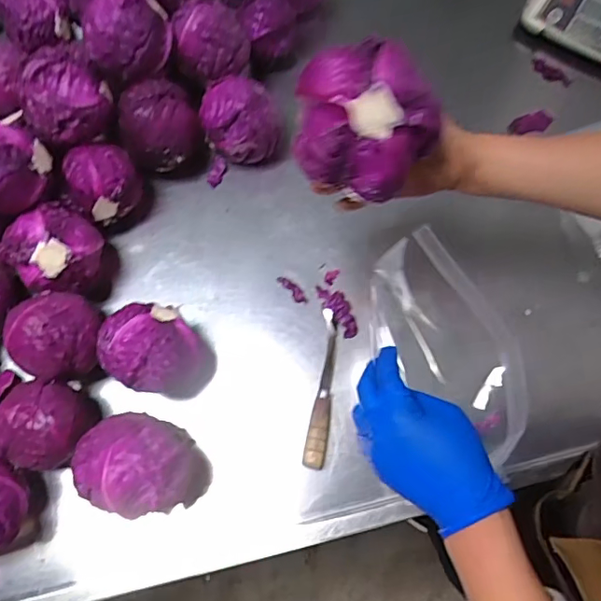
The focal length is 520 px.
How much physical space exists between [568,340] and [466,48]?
667mm

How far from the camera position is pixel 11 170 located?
62.3 centimetres

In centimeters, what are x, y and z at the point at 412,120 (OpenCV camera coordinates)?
(9.0, -14.4, 41.6)

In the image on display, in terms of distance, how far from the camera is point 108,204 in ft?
2.341

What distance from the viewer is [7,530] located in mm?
586

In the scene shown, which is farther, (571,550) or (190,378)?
(190,378)

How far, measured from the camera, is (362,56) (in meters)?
0.413

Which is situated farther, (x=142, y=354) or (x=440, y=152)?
(x=142, y=354)

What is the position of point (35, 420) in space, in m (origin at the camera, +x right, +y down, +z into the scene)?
(-0.300, 0.136, 0.590)

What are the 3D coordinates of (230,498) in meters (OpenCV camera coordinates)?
(-0.087, 0.248, 0.650)

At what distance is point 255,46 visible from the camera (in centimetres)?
77.9

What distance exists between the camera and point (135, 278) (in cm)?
75.9

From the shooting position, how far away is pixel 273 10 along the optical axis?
2.656 feet

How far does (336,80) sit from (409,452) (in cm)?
29.0

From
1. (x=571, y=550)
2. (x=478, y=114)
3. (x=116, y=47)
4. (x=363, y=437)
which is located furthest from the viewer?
(x=478, y=114)

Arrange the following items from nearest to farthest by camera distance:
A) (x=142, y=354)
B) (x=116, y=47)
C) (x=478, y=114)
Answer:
1. (x=142, y=354)
2. (x=116, y=47)
3. (x=478, y=114)

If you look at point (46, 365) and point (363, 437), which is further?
point (46, 365)

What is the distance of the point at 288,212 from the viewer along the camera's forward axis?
2.534 feet

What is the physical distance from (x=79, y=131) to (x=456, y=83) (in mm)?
779

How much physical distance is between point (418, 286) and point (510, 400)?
0.893 ft

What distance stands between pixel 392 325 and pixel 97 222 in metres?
0.434

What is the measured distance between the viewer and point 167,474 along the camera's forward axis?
21.98 inches

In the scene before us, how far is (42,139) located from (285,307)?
393 millimetres
